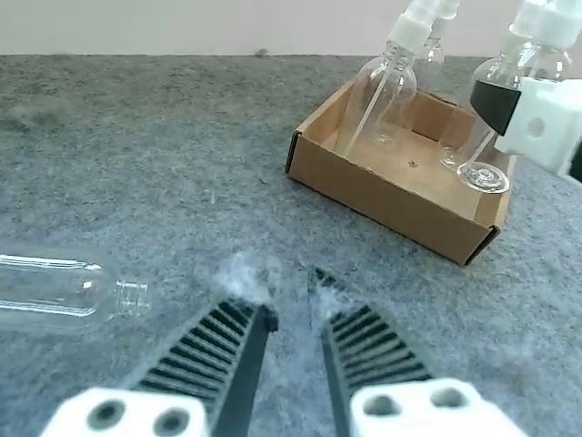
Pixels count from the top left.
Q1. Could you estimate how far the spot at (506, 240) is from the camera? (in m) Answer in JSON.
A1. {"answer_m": 0.32}

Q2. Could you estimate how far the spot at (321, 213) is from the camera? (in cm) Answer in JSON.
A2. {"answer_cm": 30}

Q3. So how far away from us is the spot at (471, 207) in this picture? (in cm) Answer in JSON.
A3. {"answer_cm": 34}

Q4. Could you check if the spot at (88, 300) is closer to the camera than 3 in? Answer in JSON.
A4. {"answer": false}

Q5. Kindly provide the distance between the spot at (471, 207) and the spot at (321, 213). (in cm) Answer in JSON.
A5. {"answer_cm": 13}

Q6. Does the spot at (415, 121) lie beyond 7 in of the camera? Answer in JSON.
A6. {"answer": true}

